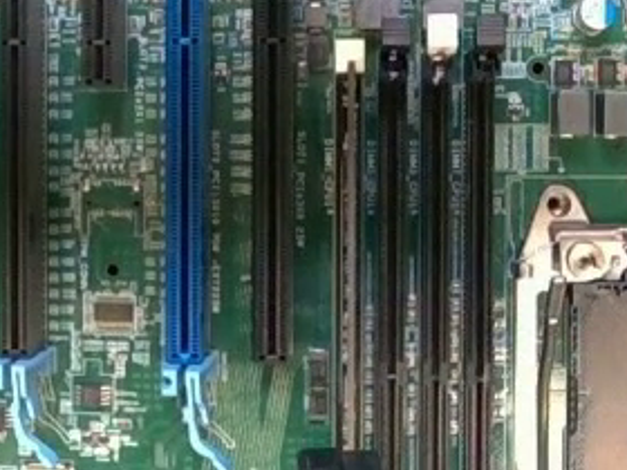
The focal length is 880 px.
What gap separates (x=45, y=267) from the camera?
0.217 metres

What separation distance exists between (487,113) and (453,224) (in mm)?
28

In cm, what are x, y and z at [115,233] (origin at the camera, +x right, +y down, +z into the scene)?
(-4.9, 0.0, 21.7)

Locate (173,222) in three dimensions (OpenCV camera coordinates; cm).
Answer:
(-3.3, -0.3, 20.7)

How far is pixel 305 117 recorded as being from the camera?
21.3 cm

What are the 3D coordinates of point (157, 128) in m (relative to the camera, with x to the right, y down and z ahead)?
(-0.038, -0.026, 0.214)

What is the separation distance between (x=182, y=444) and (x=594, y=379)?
10.1 centimetres

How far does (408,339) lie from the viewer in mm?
216

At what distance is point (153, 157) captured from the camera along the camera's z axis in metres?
0.215

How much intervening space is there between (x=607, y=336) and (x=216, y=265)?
0.095 m

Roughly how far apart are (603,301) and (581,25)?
6.5 cm

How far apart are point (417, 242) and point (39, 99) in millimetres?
98

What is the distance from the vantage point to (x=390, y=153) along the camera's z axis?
0.209 metres

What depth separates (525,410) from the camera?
218 millimetres

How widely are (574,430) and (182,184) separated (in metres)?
0.110

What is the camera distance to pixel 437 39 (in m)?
0.191

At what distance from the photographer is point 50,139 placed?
215mm

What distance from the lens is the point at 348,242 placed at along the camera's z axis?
211 mm
